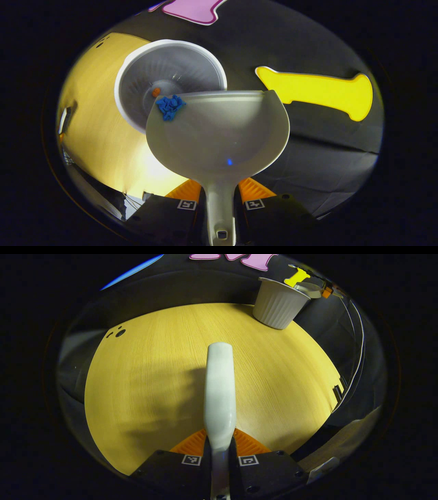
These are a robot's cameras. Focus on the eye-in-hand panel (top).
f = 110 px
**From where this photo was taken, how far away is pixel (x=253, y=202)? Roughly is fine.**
0.06 meters

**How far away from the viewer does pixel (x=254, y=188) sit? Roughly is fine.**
0.09 meters

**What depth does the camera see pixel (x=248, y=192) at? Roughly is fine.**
0.09 meters

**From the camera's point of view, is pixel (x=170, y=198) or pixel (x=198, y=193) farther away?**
pixel (x=198, y=193)

